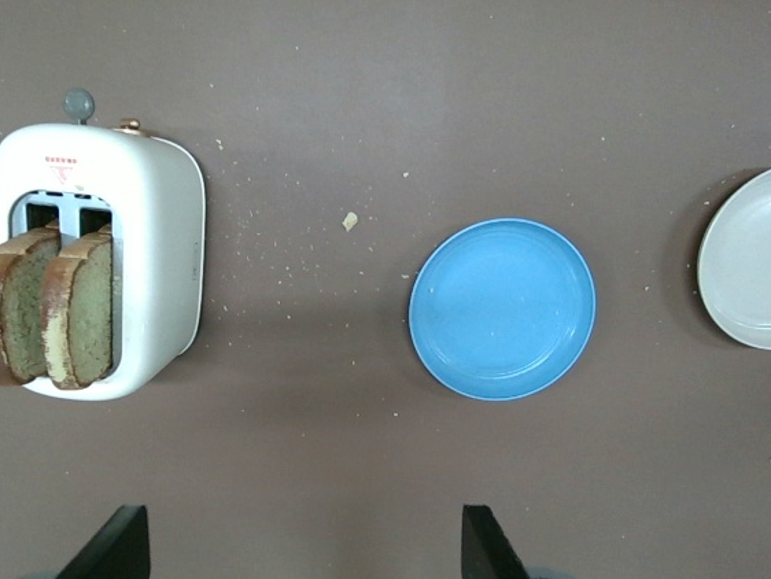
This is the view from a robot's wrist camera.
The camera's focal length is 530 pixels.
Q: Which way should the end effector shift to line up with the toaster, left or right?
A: For alignment with the toaster, the direction of travel is left.
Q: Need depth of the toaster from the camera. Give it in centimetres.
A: The camera is separated from the toaster by 39.8 centimetres.
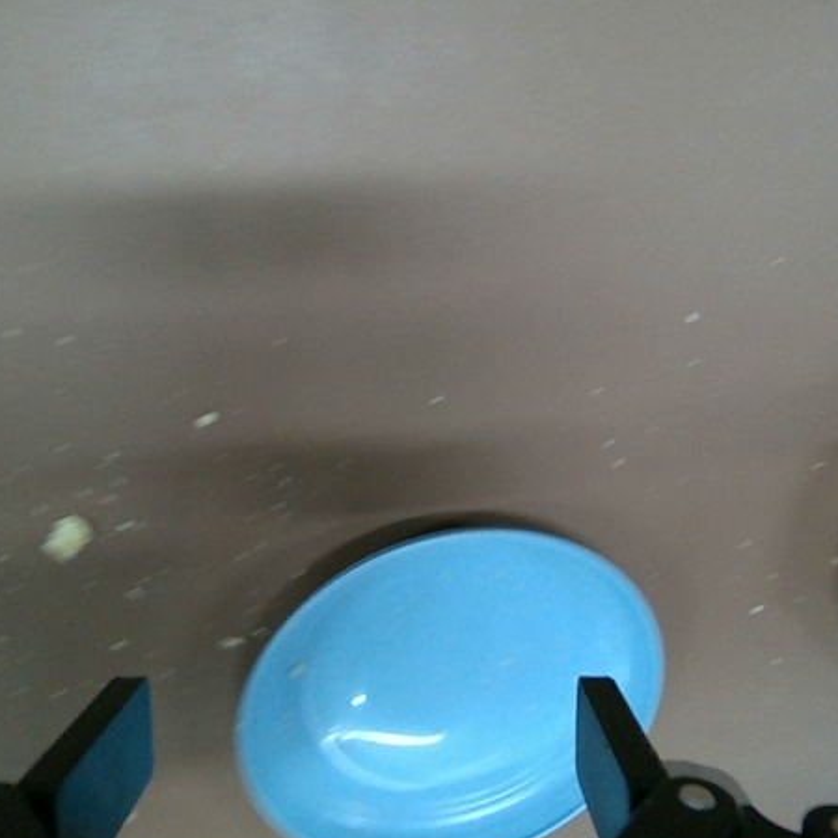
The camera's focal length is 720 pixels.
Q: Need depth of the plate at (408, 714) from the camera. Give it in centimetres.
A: The camera is separated from the plate at (408, 714) by 35.5 centimetres.
